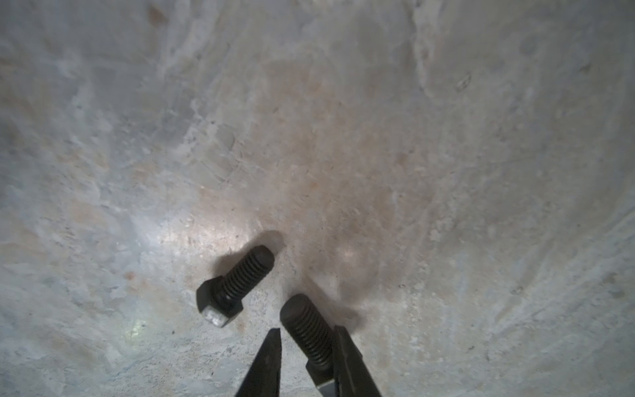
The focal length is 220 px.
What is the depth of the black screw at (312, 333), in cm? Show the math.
Real size ~ 1.6 cm
Opposite edges: (296, 343), (328, 325)
Size in pixels = sqrt((328 - 296)**2 + (343 - 325)**2) = 37 px
Depth = focal length * real size / size in pixels = 220 * 1.6 / 37 = 9.5 cm
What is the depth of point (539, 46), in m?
0.068
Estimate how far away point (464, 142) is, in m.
0.079
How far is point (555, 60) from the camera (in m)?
0.069
